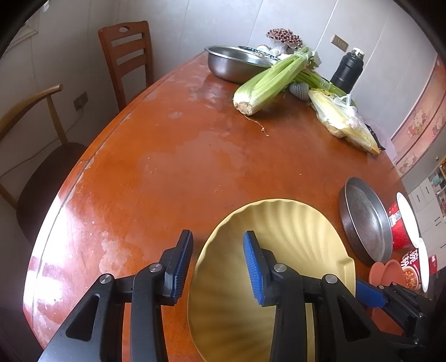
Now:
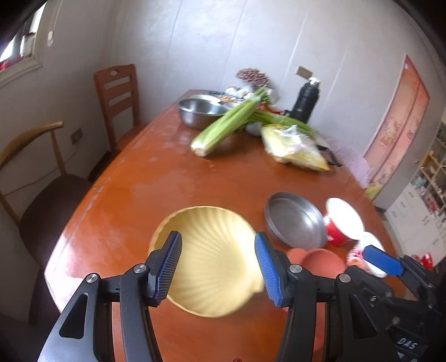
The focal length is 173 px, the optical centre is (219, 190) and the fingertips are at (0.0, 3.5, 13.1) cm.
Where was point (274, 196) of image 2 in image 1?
[348, 182]
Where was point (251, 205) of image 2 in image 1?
[322, 192]
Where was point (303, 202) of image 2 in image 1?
[372, 194]
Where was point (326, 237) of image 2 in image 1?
[392, 242]
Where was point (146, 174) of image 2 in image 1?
[164, 135]
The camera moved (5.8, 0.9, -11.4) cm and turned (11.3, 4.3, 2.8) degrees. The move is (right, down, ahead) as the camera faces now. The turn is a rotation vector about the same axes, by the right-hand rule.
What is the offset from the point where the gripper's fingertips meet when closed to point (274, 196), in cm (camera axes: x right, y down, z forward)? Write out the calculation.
Same point in image 1: (348, 182)
Lens distortion: too large to triangulate
Depth ≈ 31.8 cm
Right of the camera ≈ 10.5 cm
Down from the camera ≈ 1.0 cm
From the fingertips = (right, down, depth) − fingertips = (10.5, 1.0, 31.8) − (0.0, 3.5, 13.1) = (10.5, -2.5, 18.7) cm
Between the fingers? no
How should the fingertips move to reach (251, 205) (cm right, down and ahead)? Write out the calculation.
Same point in image 1: (322, 192)
Lens distortion: too large to triangulate
Depth ≈ 31.3 cm
Right of the camera = (x − centre x) × depth / focal length = (251 − 219) × 31.3 / 173 = 5.8 cm
Down from the camera = (y − centre y) × depth / focal length = (205 − 190) × 31.3 / 173 = 2.7 cm
From the fingertips = (right, down, depth) − fingertips = (5.8, 2.7, 31.3) − (0.0, 3.5, 13.1) = (5.8, -0.8, 18.2) cm
Between the fingers? no
